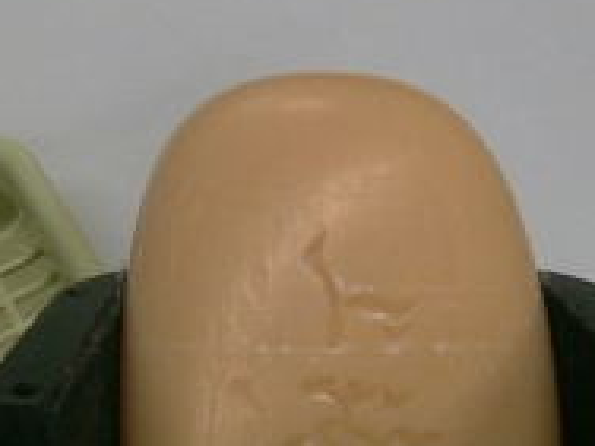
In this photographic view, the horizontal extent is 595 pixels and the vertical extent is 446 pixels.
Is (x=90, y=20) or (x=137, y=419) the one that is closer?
(x=137, y=419)

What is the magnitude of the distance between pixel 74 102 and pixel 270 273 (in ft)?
0.611

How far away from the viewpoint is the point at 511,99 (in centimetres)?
25.9

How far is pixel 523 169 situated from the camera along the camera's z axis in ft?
0.794

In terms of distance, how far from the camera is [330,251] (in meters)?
0.080

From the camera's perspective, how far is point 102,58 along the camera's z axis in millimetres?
255

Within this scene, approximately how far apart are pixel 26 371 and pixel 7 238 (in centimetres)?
13.4

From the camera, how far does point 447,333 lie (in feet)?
0.257

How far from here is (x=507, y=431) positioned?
0.253ft

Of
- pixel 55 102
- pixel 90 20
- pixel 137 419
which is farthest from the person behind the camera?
pixel 90 20

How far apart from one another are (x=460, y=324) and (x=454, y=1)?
0.231 m

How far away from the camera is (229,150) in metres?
0.088

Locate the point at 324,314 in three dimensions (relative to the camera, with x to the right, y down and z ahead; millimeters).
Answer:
(3, 10, 77)

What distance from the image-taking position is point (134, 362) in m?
0.081

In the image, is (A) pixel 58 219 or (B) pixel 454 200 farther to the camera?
(A) pixel 58 219

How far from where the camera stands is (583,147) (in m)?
0.249

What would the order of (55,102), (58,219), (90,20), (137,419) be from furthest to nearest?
(90,20), (55,102), (58,219), (137,419)

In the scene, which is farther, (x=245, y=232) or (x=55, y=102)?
(x=55, y=102)

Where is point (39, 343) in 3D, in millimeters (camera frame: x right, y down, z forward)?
(-30, 14, 77)

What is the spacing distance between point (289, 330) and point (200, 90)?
18.6cm

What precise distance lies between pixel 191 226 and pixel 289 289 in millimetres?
15

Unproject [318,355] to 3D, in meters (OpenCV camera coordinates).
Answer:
(0.002, 0.015, 0.076)

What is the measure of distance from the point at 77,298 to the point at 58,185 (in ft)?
0.472
